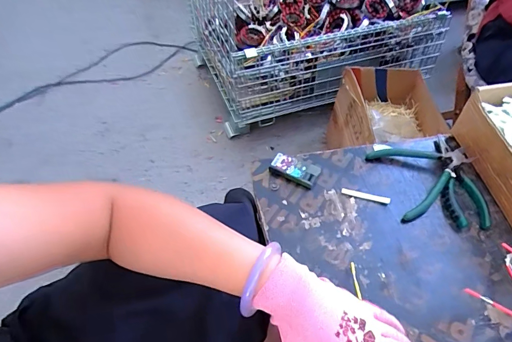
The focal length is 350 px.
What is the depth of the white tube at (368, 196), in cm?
49.2
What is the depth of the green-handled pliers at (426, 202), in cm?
51.0
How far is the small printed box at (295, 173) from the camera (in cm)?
50.3
